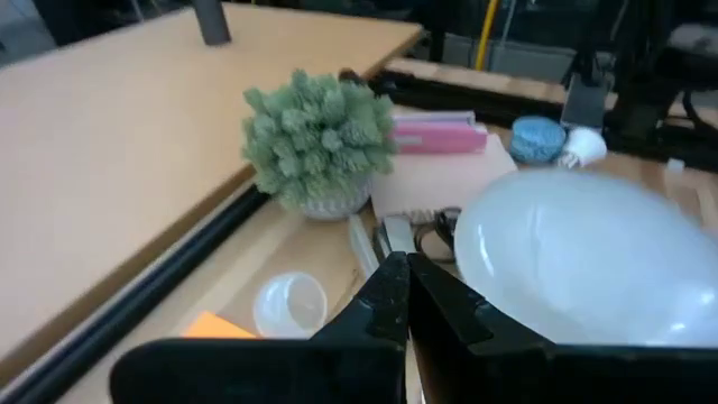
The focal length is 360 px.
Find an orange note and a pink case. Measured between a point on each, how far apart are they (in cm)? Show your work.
Orange note: pixel (210, 326), depth ≈ 29.4 cm
Pink case: pixel (420, 138), depth ≈ 44.8 cm
Difference in the image plane ≈ 26.6 cm
Depth difference = 44.8 - 29.4 = 15.4 cm
Straight-line distance = √(difference in the image plane² + depth difference²) = √(26.6² + 15.4²) = 30.7 cm
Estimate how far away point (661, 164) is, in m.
0.443
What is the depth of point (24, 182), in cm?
46.7
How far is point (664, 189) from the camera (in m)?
0.408
